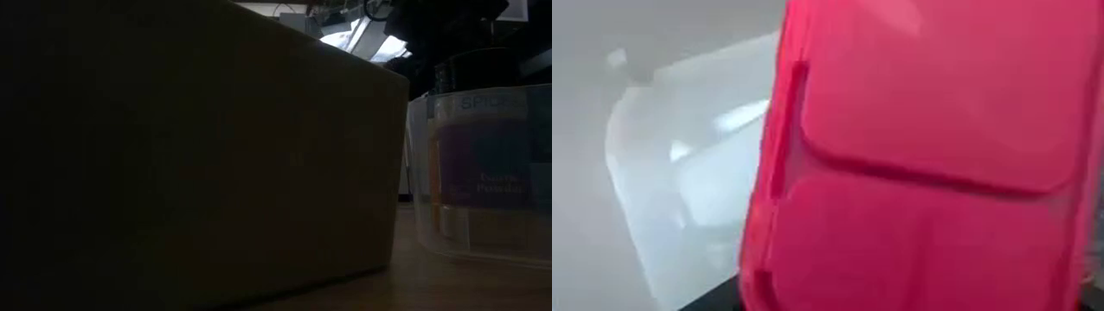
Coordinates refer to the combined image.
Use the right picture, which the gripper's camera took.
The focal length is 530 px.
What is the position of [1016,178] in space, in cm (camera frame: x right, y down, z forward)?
(2.5, 0.3, 7.1)

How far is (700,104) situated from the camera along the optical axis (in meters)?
0.162

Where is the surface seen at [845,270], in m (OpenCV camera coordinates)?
(0.002, 0.016, 0.071)

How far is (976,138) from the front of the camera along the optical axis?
0.071 metres

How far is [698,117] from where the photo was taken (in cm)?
16.2

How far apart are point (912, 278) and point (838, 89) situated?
0.089 ft

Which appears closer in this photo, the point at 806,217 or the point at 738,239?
the point at 806,217

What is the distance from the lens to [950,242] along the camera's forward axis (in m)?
0.071

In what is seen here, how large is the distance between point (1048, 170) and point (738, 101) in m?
0.109

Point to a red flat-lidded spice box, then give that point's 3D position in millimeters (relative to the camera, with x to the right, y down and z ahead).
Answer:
(928, 142), at (13, -2, 71)

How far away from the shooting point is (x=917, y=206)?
0.234 feet

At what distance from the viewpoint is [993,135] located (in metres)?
0.072

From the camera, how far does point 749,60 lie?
0.163 m

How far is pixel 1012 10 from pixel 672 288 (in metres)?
0.126

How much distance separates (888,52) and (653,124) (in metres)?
0.107

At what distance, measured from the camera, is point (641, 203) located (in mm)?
159

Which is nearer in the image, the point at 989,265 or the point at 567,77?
the point at 989,265
